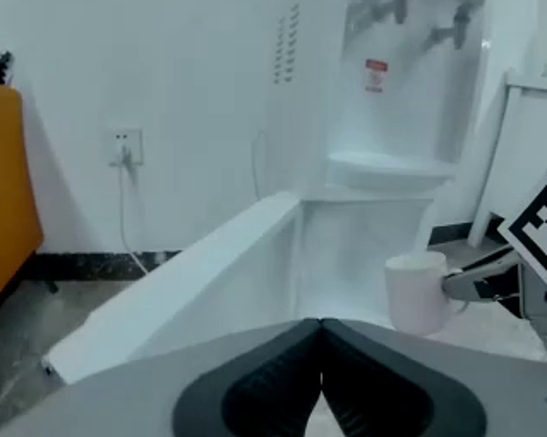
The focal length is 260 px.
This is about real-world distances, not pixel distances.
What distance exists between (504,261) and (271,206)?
0.251 m

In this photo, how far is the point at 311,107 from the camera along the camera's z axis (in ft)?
0.923

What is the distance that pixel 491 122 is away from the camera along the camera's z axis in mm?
788

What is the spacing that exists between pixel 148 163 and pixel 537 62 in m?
1.670

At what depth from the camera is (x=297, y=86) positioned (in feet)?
1.003

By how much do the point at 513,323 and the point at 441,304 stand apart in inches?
25.84

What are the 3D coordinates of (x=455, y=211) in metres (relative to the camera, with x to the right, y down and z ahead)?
(0.777, -0.017, 0.943)

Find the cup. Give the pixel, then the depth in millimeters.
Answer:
[415, 290], 272 millimeters

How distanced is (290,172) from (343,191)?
0.246ft

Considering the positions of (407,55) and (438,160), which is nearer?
(407,55)

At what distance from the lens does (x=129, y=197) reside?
63.1cm

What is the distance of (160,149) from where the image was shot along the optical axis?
1.956ft

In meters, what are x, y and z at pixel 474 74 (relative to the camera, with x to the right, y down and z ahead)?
(0.318, -0.232, 0.300)

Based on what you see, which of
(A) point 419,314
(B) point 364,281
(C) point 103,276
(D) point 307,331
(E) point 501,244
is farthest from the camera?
(E) point 501,244

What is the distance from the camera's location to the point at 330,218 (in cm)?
40.5

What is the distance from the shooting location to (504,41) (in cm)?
63.9

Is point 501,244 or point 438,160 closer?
point 438,160

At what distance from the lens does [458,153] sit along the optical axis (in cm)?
35.4
